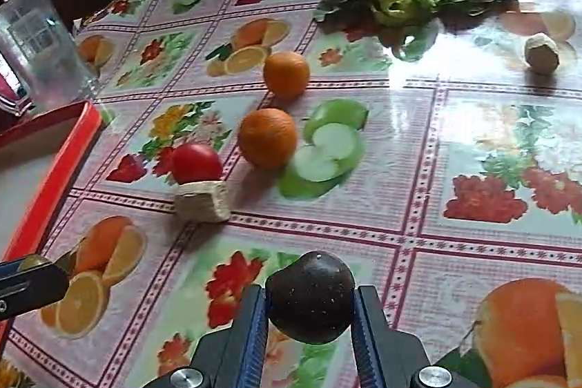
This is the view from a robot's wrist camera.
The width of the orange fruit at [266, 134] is 3 centimetres.
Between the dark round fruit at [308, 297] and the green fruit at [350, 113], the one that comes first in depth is the dark round fruit.
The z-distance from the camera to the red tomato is 25 centimetres.
